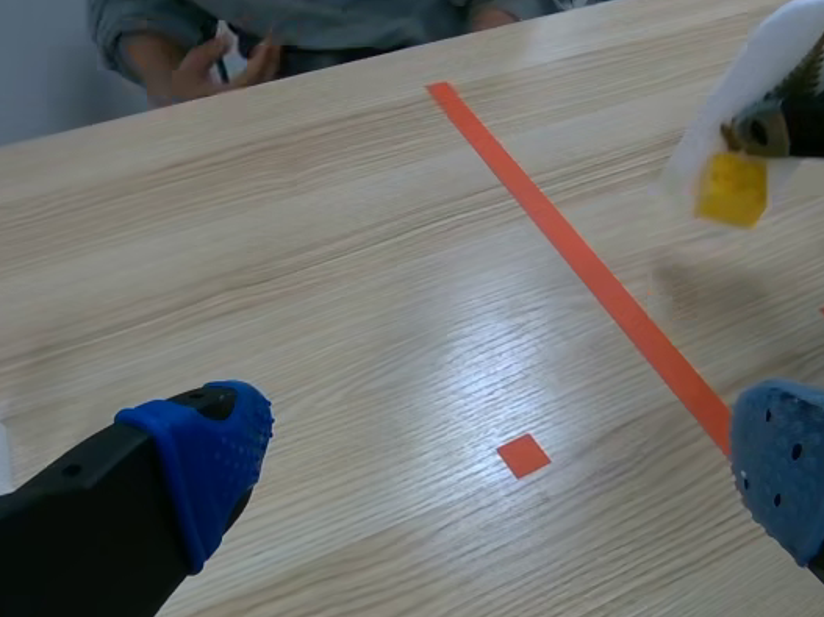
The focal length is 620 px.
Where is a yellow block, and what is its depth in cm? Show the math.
Pixel: (730, 185)
Edges: (724, 224), (742, 154)
Size in pixels = √((742 − 724)² + (224 − 154)²) = 72 px
Actual size ≈ 3.7 cm
Distance from the camera = focal length × actual size ÷ size in pixels = 620 × 3.7 ÷ 72 = 31.9 cm
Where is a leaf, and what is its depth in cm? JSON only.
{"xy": [813, 60], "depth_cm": 28.8}
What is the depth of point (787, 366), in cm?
33.6
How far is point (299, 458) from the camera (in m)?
0.304
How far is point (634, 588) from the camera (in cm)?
26.9
